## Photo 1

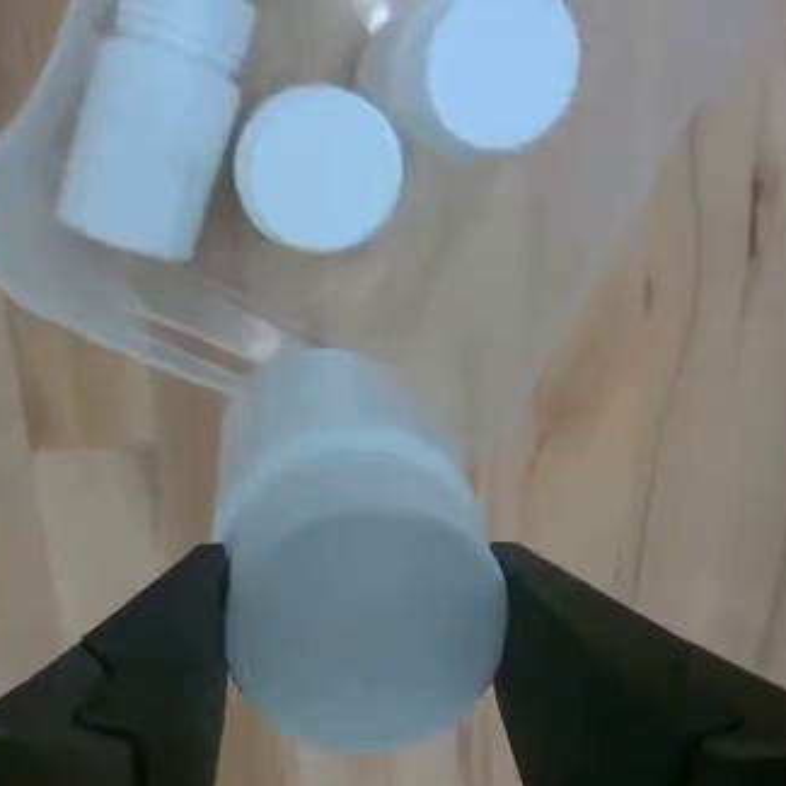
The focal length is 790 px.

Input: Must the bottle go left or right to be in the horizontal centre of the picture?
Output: Right
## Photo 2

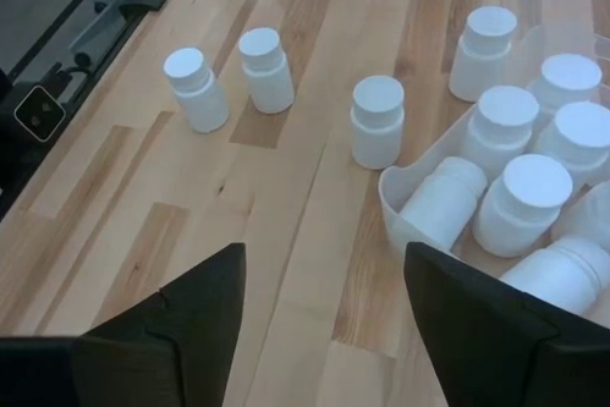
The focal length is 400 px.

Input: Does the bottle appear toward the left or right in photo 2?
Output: Left
